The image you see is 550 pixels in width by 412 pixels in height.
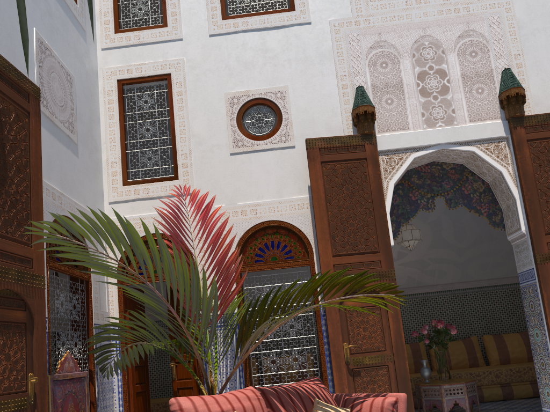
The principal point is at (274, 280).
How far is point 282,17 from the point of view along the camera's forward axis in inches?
161

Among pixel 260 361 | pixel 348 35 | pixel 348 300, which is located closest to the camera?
pixel 348 300

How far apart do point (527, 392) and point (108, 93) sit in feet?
16.8

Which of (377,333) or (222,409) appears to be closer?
(222,409)

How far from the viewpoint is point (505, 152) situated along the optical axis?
12.5 ft

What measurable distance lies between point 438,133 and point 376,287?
1.70m

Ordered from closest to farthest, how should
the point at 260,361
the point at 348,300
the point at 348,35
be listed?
the point at 348,300 → the point at 348,35 → the point at 260,361

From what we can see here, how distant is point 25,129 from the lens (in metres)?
2.60

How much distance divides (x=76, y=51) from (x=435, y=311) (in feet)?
15.6

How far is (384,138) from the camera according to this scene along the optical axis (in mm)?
3872

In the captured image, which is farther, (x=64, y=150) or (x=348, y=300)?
(x=64, y=150)

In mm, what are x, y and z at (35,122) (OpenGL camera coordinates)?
(-1373, 906, -2700)

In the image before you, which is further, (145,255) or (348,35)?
(348,35)

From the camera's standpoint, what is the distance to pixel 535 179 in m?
3.71

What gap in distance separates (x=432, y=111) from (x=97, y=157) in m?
2.80

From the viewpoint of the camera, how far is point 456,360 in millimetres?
5562

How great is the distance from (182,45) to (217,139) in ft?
3.06

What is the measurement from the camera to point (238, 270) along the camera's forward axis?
9.43 feet

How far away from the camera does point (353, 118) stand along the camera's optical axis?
3.86 metres

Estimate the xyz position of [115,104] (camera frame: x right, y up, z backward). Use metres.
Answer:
(-1.38, 1.51, -4.05)

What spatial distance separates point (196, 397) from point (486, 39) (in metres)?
3.77

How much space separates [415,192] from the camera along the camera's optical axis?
13.5 feet

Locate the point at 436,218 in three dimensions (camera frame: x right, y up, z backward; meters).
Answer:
(2.10, 0.80, -6.11)
